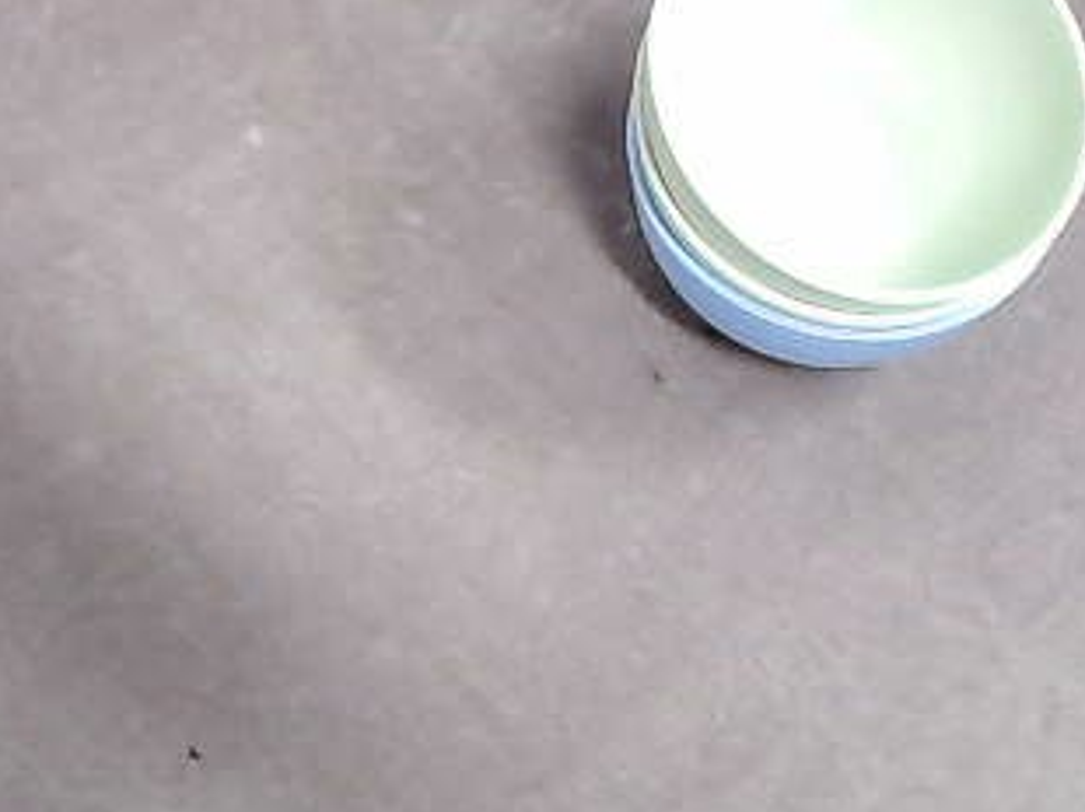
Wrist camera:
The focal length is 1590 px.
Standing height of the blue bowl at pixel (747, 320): 4 centimeters
